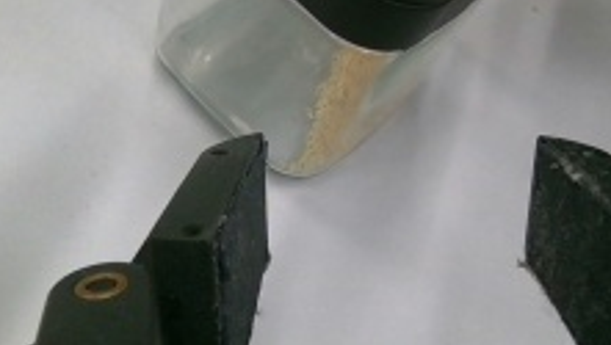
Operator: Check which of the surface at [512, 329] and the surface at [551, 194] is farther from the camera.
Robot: The surface at [512, 329]
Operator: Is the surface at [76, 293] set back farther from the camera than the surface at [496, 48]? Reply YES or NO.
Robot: NO
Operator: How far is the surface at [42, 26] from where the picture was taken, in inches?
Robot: 7.4 inches
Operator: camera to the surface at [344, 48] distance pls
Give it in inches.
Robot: 5.5 inches
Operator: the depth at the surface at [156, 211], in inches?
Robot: 6.7 inches
